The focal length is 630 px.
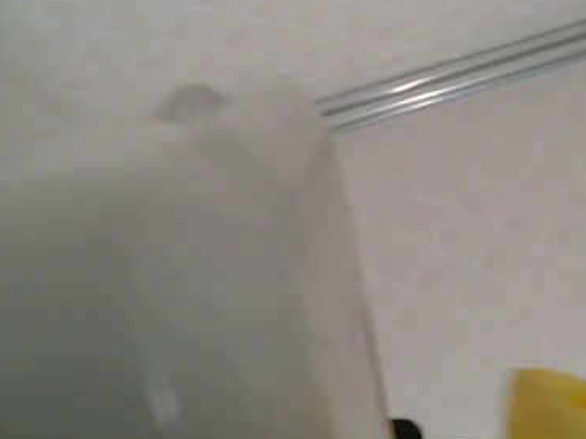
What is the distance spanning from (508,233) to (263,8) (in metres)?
0.36

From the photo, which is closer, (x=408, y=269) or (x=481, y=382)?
(x=481, y=382)

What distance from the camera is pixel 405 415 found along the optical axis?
25.01 inches

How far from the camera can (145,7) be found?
1.548 feet

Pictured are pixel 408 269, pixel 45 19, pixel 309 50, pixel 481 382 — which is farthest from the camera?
pixel 408 269

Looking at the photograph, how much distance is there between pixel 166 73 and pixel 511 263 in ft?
1.33

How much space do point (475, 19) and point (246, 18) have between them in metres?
0.25

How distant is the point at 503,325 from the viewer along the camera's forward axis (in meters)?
0.65

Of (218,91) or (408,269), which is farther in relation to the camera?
(408,269)

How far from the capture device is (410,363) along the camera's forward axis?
2.123 feet

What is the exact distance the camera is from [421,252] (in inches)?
26.71

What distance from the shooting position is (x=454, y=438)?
0.62 metres

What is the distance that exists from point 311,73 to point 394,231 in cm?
19.4

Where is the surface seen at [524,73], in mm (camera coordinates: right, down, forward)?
(273, -171, 710)

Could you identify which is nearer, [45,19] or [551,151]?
[45,19]

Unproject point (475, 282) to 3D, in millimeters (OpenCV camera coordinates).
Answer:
(197, 68, 662)

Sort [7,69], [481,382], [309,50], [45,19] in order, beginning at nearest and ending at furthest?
1. [45,19]
2. [7,69]
3. [309,50]
4. [481,382]

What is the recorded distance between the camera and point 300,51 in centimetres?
59.3

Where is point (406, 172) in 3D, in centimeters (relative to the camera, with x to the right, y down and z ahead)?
(13.1, -5.4, 70.5)

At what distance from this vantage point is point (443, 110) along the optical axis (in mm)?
720

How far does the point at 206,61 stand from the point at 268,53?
5.8cm

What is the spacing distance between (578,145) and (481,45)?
6.33 inches

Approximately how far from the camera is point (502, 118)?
0.71 m
